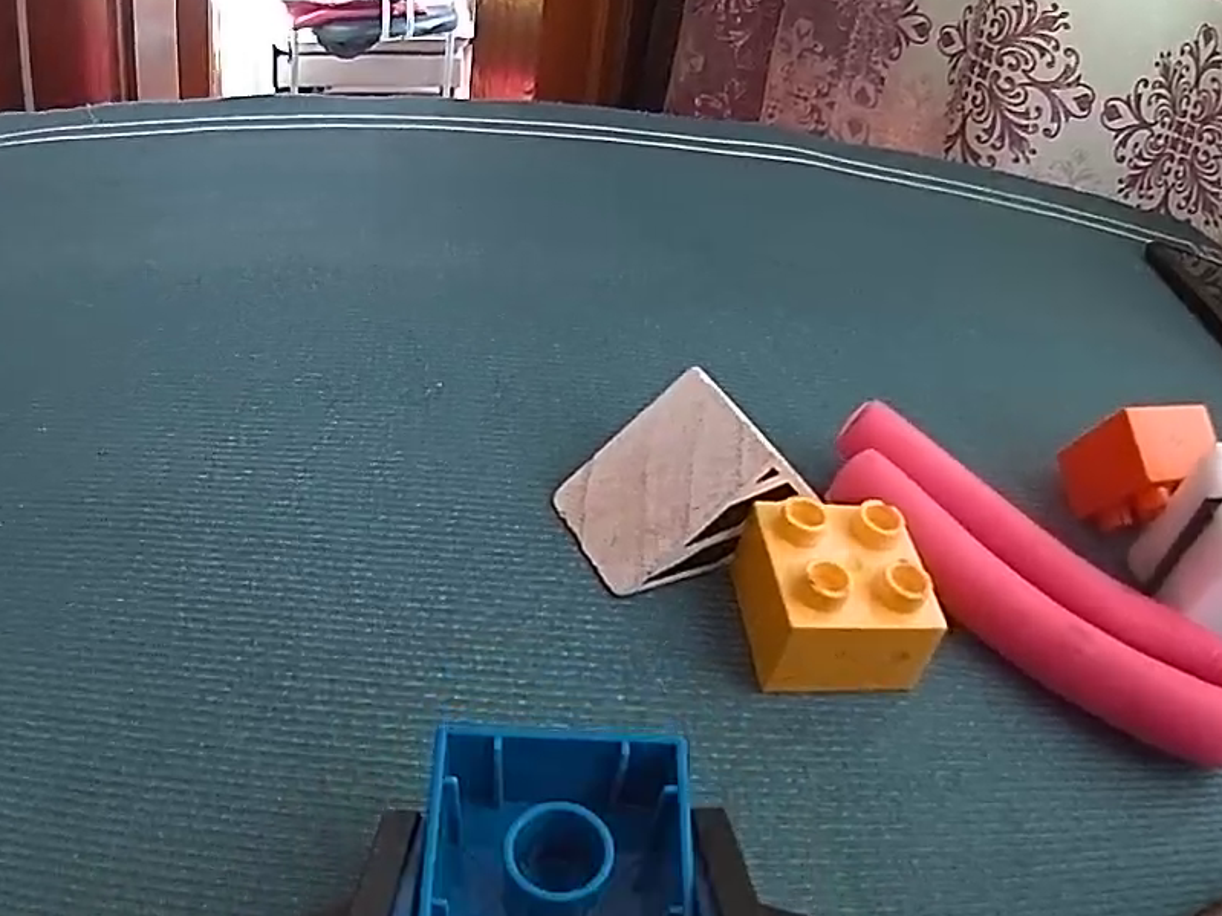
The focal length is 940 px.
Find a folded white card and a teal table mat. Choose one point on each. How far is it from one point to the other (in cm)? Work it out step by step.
Folded white card: pixel (676, 482), depth ≈ 18.0 cm
Teal table mat: pixel (80, 474), depth ≈ 19.1 cm
Difference in the image plane ≈ 13.0 cm
Depth difference = 19.1 − 18.0 = 1.1 cm
Straight-line distance = √(difference in the image plane² + depth difference²) = √(13.0² + 1.1²) = 13.0 cm
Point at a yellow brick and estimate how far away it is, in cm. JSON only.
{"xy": [837, 597], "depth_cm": 15.5}
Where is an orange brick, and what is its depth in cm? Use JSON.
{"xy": [1135, 467], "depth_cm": 18.9}
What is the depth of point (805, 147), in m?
0.403
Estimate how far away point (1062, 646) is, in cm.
16.5
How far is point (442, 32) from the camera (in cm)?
255.2
